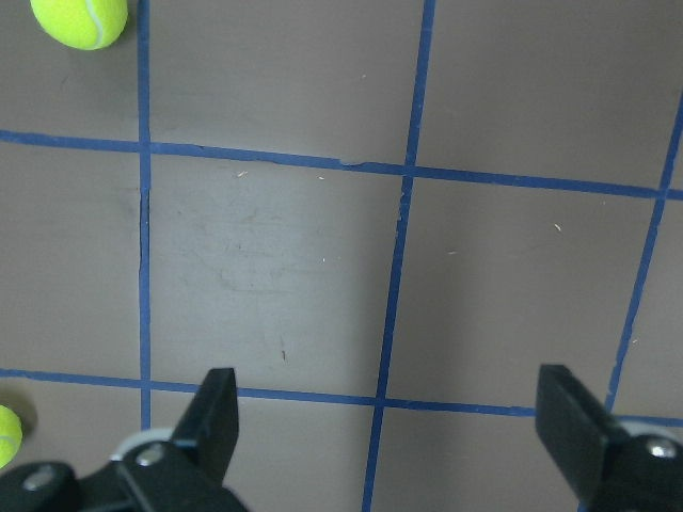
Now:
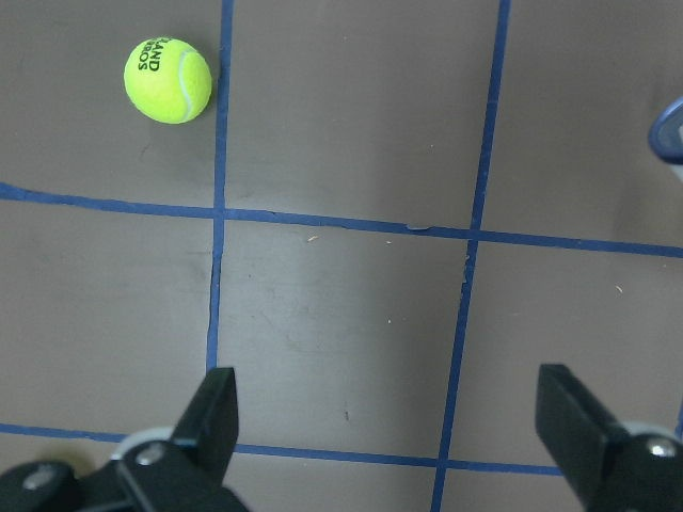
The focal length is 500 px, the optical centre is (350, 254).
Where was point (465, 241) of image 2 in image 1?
[400, 177]
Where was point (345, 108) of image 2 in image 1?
[272, 35]
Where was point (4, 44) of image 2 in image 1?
out of view
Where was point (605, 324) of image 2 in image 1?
[543, 264]
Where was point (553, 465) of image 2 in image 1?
[490, 404]
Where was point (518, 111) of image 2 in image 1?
[453, 39]
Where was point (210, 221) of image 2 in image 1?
[136, 155]
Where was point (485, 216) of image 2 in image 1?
[419, 151]
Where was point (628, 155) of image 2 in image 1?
[567, 87]
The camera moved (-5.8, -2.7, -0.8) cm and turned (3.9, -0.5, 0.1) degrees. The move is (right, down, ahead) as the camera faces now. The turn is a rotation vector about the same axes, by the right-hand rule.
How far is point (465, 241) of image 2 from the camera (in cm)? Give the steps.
In image 1: (400, 177)
Lens distortion: small
Corrected for the turn = (400, 177) rotated by (-3.9, 0.5, -0.1) degrees = (404, 211)
Parallax in x = 404 − 465 = -61 px
Pixels from centre = 404 − 350 = 54 px
Depth = (focal length × move right − pixels from centre × move ahead) / parallax = (500 × (-5.8) − 54 × (-0.8)) / (-61) = (-2900 − (-43.2)) / (-61) = -2856.8 / (-61) = 46.8 cm
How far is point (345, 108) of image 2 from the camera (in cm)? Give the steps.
In image 1: (272, 35)
Lens distortion: small
Corrected for the turn = (272, 35) rotated by (-3.9, 0.5, -0.1) degrees = (278, 75)
Parallax in x = 278 − 345 = -67 px
Pixels from centre = 278 − 350 = -72 px
Depth = (focal length × move right − pixels from centre × move ahead) / parallax = (500 × (-5.8) − (-72) × (-0.8)) / (-67) = (-2900 − 57.6) / (-67) = -2957.6 / (-67) = 44.1 cm
